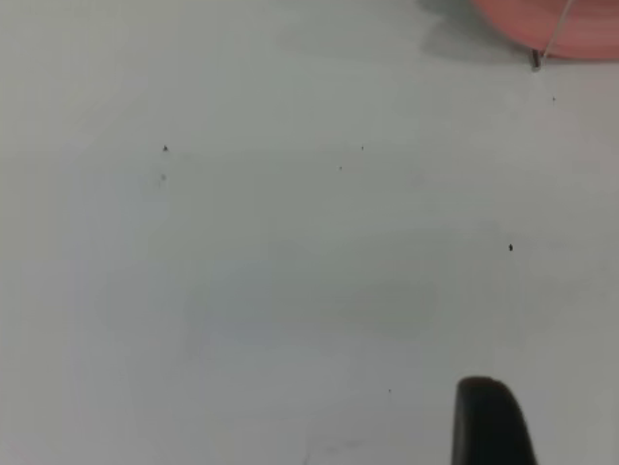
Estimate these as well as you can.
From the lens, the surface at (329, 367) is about 431 mm away.
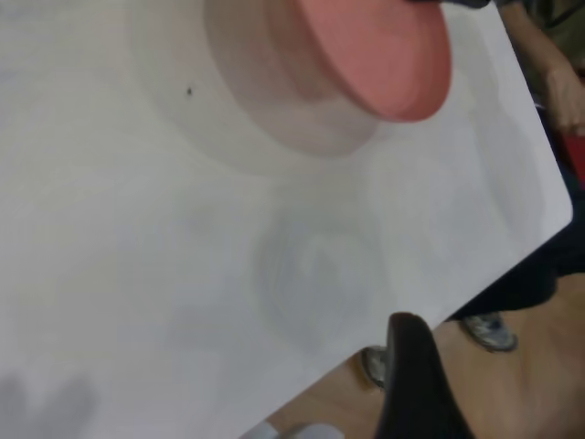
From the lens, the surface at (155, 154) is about 376 mm away.
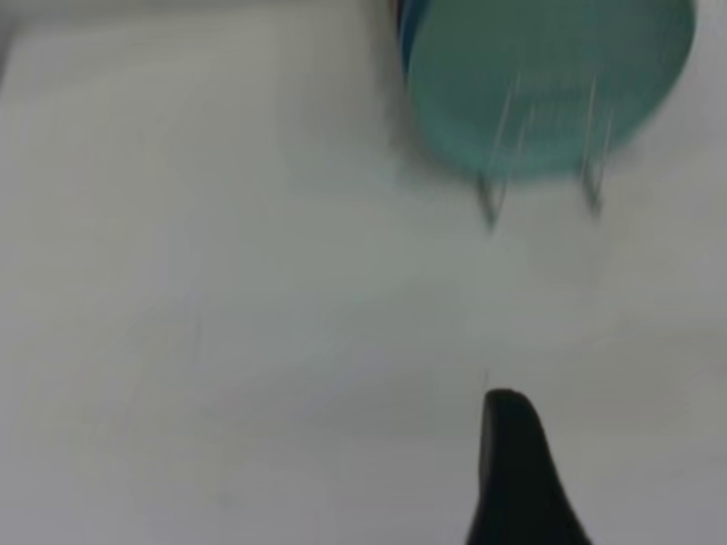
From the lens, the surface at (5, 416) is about 474 mm away.
